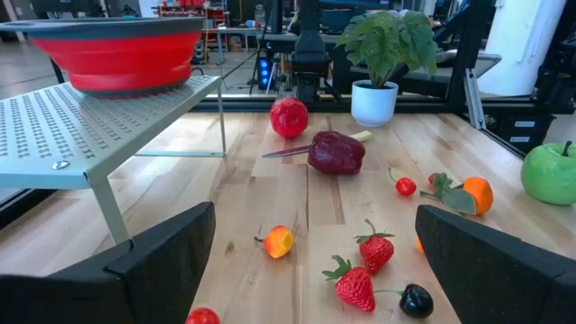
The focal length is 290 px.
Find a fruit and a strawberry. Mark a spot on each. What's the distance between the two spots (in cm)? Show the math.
Fruit: pixel (549, 167), depth ~ 36.9 cm
Strawberry: pixel (355, 292), depth ~ 23.6 cm
Difference in the image plane ~ 29.7 cm
Depth difference = 36.9 - 23.6 = 13.3 cm
Distance = sqrt(difference in the image plane**2 + depth difference**2) = sqrt(29.7**2 + 13.3**2) = 32.5 cm
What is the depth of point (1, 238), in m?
0.338
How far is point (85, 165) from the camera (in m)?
0.191
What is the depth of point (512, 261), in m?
0.066
